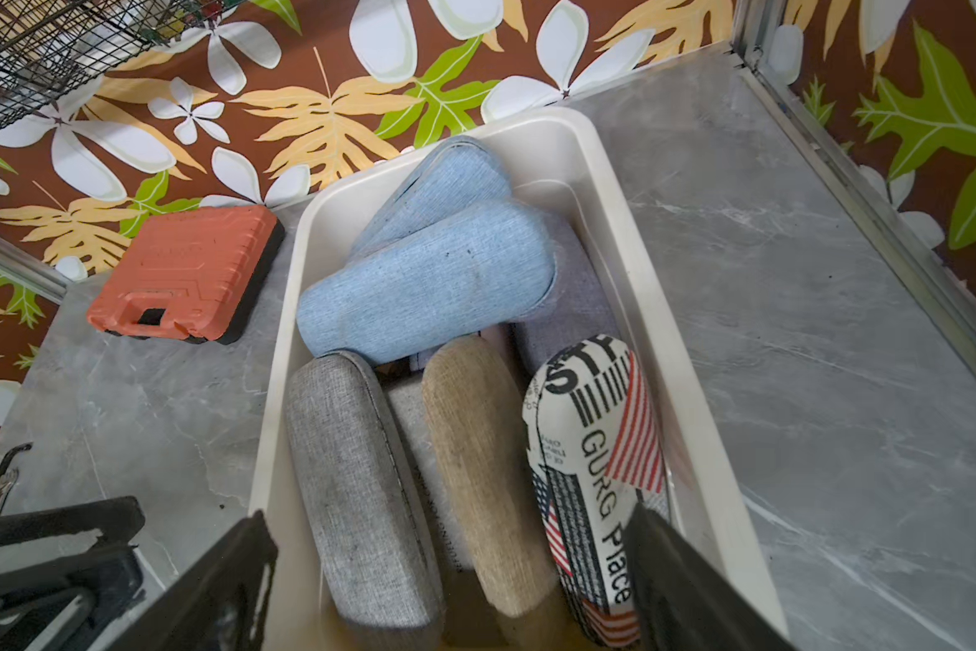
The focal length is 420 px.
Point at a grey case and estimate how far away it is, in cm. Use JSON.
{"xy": [359, 494], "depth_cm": 21.9}
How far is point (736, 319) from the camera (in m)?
0.35
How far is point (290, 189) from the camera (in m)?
0.69
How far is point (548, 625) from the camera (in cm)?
20.6
